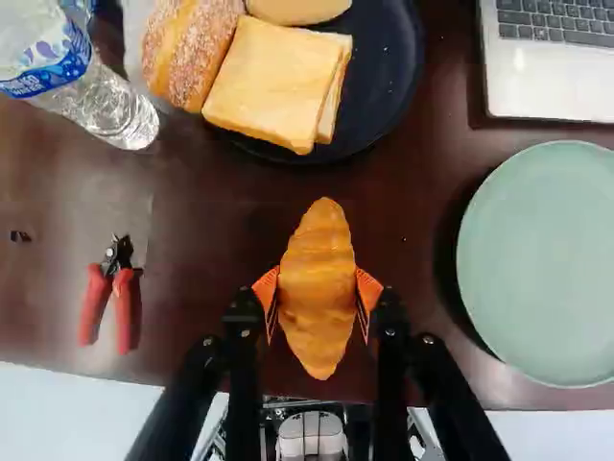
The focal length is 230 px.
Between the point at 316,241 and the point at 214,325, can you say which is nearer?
the point at 316,241

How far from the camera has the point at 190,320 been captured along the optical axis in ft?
0.792

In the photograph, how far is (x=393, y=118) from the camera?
0.235 metres

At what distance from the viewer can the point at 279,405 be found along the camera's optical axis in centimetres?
63.3

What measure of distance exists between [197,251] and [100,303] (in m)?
0.116

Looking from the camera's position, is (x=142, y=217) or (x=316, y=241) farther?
(x=142, y=217)

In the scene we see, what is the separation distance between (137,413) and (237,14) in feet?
4.369

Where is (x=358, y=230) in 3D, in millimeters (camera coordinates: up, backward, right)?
(10, -244, 46)

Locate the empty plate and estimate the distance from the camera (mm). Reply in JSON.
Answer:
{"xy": [546, 258], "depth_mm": 234}

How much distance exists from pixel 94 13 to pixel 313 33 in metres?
0.284

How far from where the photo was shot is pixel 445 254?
0.795 ft

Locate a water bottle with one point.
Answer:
(106, 100)

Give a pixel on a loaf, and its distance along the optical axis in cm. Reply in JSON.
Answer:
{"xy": [188, 53], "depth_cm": 18.9}

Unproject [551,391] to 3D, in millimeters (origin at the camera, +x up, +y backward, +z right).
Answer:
(-164, -234, 255)

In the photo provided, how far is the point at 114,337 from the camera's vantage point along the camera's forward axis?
9.51 inches

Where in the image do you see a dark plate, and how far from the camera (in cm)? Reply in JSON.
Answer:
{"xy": [389, 86], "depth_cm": 24.6}

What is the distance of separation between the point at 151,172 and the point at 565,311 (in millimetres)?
468

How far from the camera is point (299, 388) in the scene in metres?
0.238

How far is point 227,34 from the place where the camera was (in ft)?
0.680

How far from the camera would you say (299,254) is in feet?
0.542

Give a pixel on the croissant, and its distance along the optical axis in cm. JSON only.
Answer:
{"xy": [318, 278], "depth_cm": 15.5}
